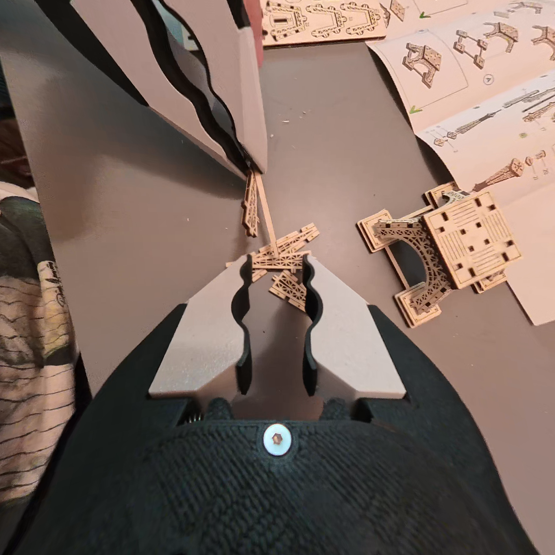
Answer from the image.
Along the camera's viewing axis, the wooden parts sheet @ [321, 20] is 191mm out.
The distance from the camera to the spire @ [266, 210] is 156mm.
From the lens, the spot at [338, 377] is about 66mm away.
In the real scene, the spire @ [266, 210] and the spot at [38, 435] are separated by 223mm, point to point.
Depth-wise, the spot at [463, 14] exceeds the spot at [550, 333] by 34mm.
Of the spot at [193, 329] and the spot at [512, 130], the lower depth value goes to the spot at [193, 329].
